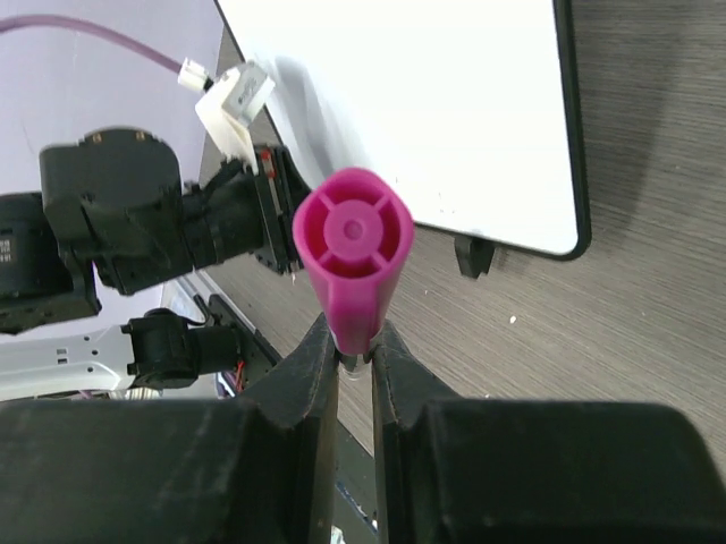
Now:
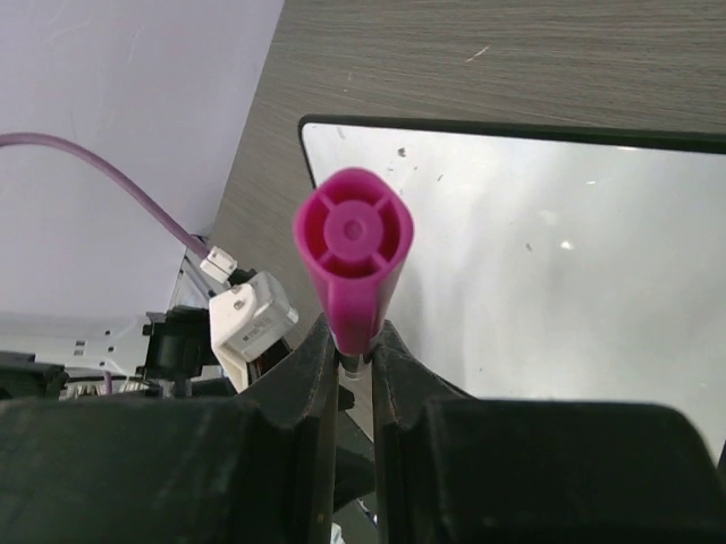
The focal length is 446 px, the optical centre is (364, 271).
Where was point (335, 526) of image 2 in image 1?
[336, 530]
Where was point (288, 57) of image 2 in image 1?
hidden
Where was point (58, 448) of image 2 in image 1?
on the gripper
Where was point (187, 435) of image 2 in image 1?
on the gripper
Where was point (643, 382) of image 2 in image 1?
hidden
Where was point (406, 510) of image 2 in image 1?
on the gripper
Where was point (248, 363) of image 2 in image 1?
hidden
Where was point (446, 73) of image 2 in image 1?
hidden
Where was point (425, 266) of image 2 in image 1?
hidden
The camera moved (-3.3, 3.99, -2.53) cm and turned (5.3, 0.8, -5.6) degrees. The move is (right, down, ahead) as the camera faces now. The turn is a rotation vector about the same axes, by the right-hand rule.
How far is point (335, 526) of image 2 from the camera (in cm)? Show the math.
In image 1: (336, 530)
Lens distortion: small
Without the rotation = (336, 530) rotated by (-5.3, -0.8, 5.6) degrees = (299, 584)
Parallax in y = 584 - 526 = 58 px
Pixels from centre = 584 - 271 = 313 px
Depth = (focal length × move down - pixels from centre × move ahead) / parallax = (446 × 3.99 - 313 × (-2.53)) / 58 = (1779.54 - (-791.89)) / 58 = 2571.43 / 58 = 44.3 cm
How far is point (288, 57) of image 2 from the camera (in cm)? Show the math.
In image 1: hidden, so can't triangulate
Estimated depth ≈ 65.2 cm
